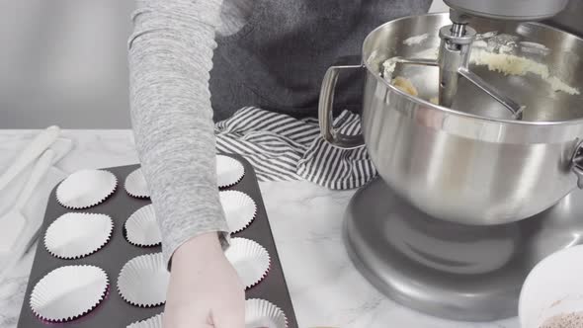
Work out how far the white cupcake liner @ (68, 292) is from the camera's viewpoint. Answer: 33.8 in.
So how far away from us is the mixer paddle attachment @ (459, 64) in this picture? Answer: 32.5 in.
